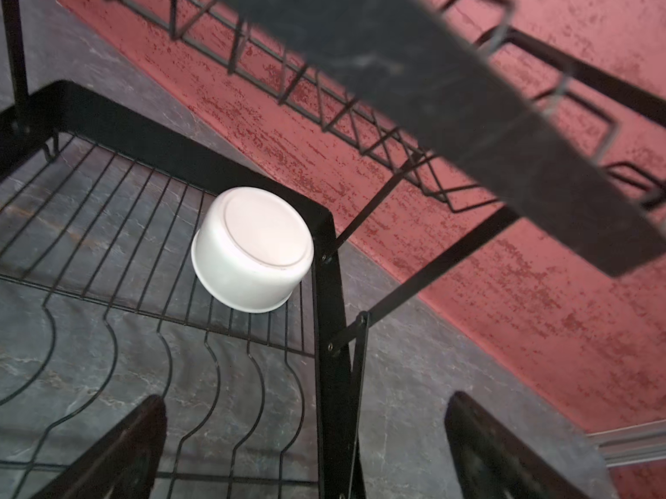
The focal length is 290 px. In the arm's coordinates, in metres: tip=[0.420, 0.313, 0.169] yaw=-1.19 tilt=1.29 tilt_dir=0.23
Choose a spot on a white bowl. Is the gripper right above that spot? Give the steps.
White bowl: at (254, 250)
Where the gripper would land: (191, 488)
Offset right in the picture ≈ -0.002 m
Offset up in the picture ≈ 0.133 m
Picture right, in the arm's axes = (cos(yaw), sin(yaw)) = (cos(-1.19), sin(-1.19)) = (0.372, -0.928)
Picture up, in the arm's axes = (-sin(yaw), cos(yaw)) = (0.928, 0.372)
Move = offset right × picture right + offset up × picture up = -0.002 × (0.372, -0.928) + 0.133 × (0.928, 0.372) = (0.123, 0.051) m
Target = tip + move = (0.420, 0.313) + (0.123, 0.051) = (0.543, 0.364) m
Length of the move = √(0.123² + 0.051²) = 0.133 m
Lined up (within 0.02 m)? 0.133 ≥ 0.02, so no
